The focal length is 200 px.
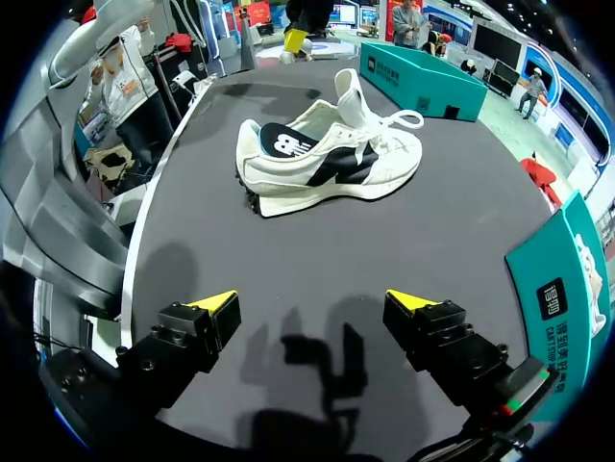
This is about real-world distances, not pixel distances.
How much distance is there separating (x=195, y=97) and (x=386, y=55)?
5.737ft

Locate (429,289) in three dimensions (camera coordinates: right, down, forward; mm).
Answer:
(150, 84, 214)

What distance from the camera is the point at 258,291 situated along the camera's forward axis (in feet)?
0.755

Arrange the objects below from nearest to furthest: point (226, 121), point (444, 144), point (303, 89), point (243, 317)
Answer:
point (243, 317) < point (444, 144) < point (226, 121) < point (303, 89)

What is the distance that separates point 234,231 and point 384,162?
0.760 feet

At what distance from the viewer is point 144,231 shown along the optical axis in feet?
0.949

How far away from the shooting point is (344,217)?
0.914ft

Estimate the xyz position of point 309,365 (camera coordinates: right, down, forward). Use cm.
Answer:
(0.0, 15.4, 18.1)

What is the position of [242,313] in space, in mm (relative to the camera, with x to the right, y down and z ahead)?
(-79, 108, 216)

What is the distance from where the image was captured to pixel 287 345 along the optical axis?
0.194m

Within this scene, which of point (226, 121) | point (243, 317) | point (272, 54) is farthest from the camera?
point (272, 54)

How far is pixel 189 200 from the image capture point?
1.039 feet

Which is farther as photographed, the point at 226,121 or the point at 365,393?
the point at 226,121

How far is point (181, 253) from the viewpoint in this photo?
0.262m

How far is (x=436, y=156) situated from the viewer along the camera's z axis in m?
0.344

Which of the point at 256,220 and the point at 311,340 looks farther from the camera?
the point at 256,220

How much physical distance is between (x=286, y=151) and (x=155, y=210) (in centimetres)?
29.2

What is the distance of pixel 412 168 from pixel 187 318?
322mm

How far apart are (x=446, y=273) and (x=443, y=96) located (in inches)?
17.97

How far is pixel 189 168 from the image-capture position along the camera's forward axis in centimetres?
36.5

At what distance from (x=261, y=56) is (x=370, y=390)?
4621 millimetres

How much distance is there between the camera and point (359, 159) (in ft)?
0.807

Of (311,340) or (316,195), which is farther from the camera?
(316,195)
